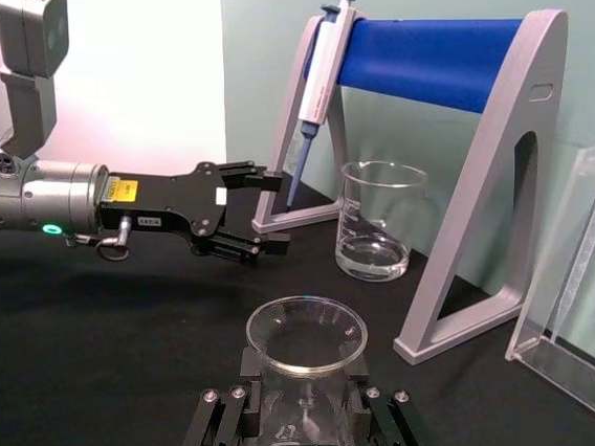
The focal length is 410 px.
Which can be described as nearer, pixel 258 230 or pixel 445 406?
pixel 445 406

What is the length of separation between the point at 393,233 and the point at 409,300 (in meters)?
0.073

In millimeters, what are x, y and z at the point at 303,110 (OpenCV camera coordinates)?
(6, -123, 455)

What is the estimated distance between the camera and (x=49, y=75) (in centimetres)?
23.1

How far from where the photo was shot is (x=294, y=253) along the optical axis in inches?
20.41

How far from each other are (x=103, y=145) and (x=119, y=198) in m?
0.743

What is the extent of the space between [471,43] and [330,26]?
156 mm

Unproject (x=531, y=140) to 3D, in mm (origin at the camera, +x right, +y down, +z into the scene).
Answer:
(181, -64, 324)

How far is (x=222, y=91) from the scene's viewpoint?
1023 mm

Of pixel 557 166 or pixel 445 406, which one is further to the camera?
pixel 557 166

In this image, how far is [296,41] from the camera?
2.308 feet

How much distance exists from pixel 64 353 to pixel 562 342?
0.446 metres

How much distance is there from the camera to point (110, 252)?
475 millimetres

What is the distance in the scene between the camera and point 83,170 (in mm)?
308

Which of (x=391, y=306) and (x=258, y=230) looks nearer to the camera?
(x=391, y=306)

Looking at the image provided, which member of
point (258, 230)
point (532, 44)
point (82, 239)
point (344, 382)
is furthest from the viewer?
point (258, 230)

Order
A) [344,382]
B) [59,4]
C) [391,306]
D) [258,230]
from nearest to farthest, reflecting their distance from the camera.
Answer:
1. [344,382]
2. [59,4]
3. [391,306]
4. [258,230]

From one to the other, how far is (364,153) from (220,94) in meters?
0.549

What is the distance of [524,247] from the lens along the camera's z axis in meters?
0.390

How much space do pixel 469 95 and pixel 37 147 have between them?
1.036 ft

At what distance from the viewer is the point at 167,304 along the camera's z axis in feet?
1.337

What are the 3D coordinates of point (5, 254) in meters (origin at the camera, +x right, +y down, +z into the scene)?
(-0.348, 0.038, 0.475)

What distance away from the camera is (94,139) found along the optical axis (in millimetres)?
948
